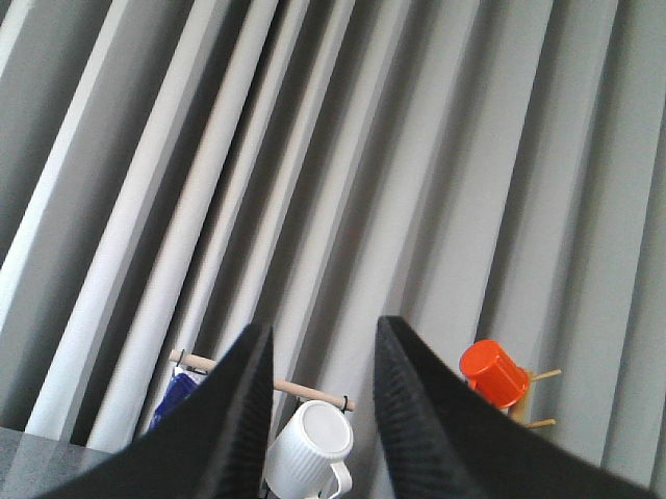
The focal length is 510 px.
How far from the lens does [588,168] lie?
1.005 metres

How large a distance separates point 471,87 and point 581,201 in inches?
12.31

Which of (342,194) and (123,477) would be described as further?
(342,194)

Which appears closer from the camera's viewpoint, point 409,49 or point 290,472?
point 290,472

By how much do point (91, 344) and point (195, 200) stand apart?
0.248m

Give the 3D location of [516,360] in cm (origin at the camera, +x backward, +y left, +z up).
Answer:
(-89.8, -32.1, -23.4)

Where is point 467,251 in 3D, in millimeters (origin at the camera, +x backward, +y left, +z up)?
(-886, -233, -42)

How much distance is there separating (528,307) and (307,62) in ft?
1.889

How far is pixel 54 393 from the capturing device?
0.700 m

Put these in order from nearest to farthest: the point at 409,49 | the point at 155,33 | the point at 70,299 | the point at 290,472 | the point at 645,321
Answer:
the point at 290,472, the point at 70,299, the point at 155,33, the point at 409,49, the point at 645,321

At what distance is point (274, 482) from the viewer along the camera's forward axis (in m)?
0.603

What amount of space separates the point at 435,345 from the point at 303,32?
0.583 m

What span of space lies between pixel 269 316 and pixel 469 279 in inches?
13.64

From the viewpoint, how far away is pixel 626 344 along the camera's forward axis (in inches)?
39.29

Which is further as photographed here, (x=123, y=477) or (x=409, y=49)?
(x=409, y=49)

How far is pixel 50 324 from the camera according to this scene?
0.733 metres

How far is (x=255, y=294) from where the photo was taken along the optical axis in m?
0.780

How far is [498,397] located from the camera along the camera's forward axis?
0.705 metres

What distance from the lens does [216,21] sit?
0.827 m

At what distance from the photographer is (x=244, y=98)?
2.712ft

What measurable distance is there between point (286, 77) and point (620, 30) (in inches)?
26.72

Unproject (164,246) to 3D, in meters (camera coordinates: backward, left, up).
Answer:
(-0.765, 0.252, -0.030)

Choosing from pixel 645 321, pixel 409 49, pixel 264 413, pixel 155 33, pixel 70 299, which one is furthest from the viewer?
pixel 645 321
